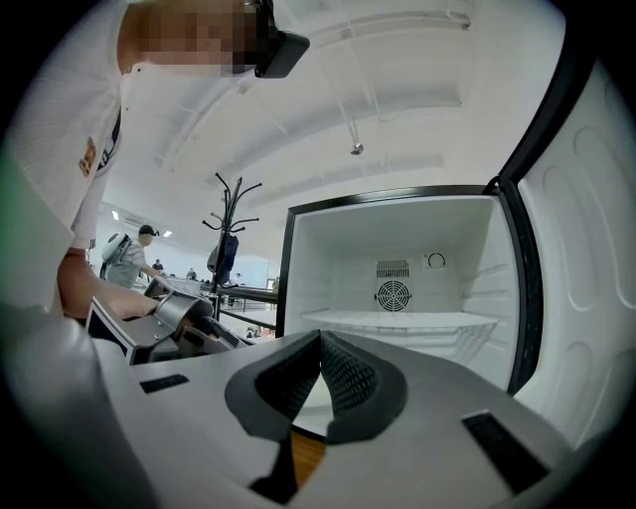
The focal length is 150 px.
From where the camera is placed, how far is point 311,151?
296.2 cm

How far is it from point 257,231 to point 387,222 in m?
5.79

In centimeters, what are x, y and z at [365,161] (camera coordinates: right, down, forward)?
(110.5, -223.2, 314.3)

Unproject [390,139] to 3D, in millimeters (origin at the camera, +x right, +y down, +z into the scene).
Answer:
(1484, -2411, 2496)

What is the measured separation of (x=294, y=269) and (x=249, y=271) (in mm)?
6084

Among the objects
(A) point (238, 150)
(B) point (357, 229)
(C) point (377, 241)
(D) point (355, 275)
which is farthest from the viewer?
(A) point (238, 150)

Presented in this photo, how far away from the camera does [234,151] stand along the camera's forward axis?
2894mm

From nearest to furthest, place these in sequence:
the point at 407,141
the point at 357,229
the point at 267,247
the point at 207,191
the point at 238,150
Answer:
1. the point at 357,229
2. the point at 407,141
3. the point at 238,150
4. the point at 207,191
5. the point at 267,247

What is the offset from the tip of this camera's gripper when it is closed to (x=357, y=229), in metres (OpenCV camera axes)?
(0.101, -0.117, 0.248)

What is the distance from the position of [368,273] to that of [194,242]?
6556mm

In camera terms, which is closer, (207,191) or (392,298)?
(392,298)

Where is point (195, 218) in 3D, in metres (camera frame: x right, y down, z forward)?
(-4.374, -1.329, 4.384)

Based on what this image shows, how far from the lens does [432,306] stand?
363mm

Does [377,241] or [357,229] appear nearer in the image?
[357,229]

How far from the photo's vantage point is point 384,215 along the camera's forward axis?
28.9 cm

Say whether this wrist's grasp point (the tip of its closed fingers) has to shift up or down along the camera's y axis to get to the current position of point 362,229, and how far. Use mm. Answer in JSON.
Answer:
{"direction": "up", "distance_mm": 117}

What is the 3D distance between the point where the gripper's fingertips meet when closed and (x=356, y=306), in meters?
0.40

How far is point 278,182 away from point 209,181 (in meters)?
2.19

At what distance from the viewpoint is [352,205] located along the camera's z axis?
28.6 centimetres

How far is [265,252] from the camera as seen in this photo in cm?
586.3

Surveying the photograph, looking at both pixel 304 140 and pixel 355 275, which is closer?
pixel 355 275

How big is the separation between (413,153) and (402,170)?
21.39 inches

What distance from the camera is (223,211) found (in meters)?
4.80

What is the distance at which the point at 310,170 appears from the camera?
3.49 meters

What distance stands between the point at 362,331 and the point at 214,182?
5281 millimetres

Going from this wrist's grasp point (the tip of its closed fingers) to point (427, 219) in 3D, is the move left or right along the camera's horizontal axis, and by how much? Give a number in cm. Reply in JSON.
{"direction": "right", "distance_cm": 23.9}

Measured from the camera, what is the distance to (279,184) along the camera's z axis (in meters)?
3.98
